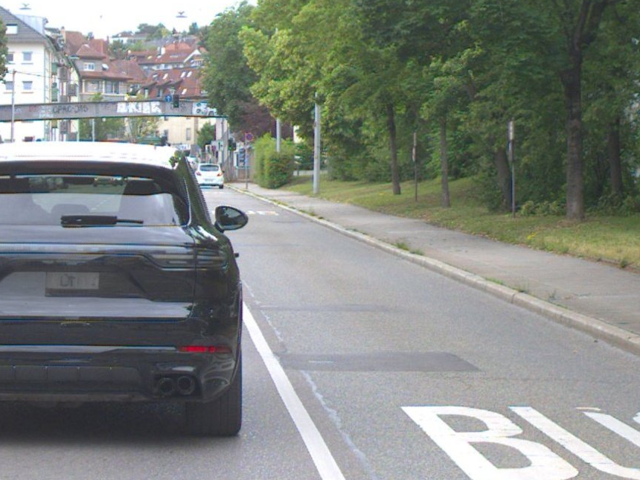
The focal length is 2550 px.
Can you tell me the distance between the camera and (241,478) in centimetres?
1293

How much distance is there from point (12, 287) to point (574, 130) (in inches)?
1718

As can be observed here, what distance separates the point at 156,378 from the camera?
43.7 ft

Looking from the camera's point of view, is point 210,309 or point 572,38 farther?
point 572,38

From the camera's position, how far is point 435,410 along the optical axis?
1673 cm

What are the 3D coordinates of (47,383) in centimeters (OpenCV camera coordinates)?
(-141, 74, 1317)

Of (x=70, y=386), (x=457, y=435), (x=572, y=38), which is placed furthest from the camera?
(x=572, y=38)

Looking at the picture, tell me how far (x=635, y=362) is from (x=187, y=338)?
8585mm

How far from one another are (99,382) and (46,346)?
33 cm

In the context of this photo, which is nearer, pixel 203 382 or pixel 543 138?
pixel 203 382

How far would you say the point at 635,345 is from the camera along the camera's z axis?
22366 millimetres

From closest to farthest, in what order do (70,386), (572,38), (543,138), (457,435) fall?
(70,386) < (457,435) < (572,38) < (543,138)

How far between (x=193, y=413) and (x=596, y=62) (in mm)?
33281

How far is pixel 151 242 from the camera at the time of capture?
13.3 m

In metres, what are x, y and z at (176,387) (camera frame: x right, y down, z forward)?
(-0.76, 0.77, 13.38)

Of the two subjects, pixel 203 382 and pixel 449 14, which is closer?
pixel 203 382

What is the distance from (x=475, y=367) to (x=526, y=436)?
16.2 ft

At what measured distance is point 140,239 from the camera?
13312mm

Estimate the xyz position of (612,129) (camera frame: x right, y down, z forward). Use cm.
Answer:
(530, -201, 4660)

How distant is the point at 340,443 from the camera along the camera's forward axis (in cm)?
1460

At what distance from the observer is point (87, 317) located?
1323 cm

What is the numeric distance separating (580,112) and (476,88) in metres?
11.1

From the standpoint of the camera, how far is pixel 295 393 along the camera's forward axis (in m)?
17.7
